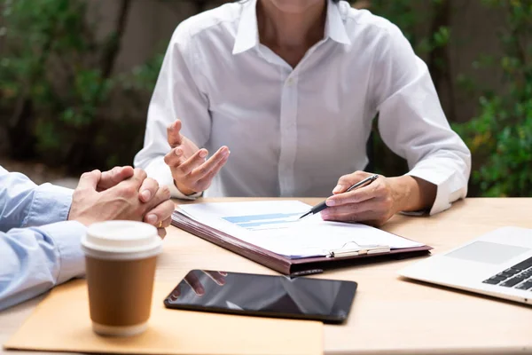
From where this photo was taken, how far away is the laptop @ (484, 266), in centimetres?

123.4cm

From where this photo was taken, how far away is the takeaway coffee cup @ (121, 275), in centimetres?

100.3cm

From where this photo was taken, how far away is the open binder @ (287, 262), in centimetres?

121.6cm

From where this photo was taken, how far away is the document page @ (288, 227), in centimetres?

136.7cm

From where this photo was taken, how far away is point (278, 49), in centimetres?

182.7cm

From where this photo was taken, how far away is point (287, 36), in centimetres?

183.3cm

